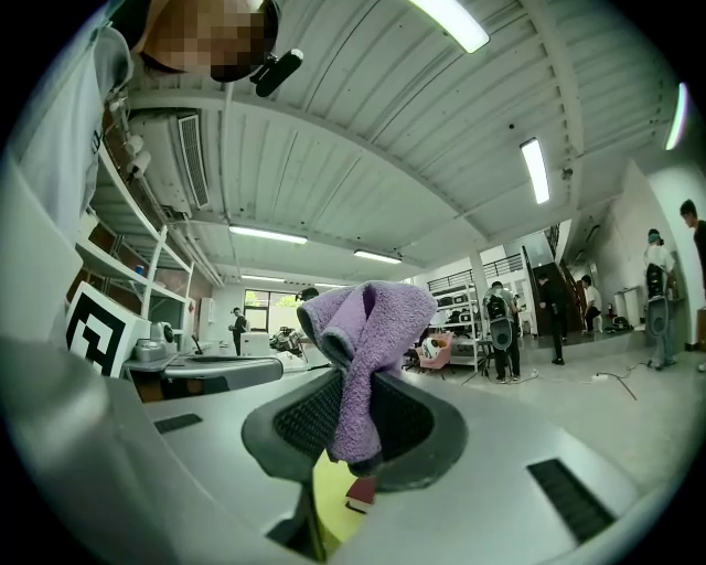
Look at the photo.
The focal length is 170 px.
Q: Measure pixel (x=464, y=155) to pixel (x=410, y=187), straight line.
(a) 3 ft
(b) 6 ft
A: a
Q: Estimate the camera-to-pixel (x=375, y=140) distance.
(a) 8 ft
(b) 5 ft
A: b
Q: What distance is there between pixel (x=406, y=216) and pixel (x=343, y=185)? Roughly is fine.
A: 5 ft
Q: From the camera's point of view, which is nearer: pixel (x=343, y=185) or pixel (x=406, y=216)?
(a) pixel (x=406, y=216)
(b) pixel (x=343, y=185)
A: b
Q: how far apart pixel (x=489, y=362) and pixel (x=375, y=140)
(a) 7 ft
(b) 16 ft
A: b
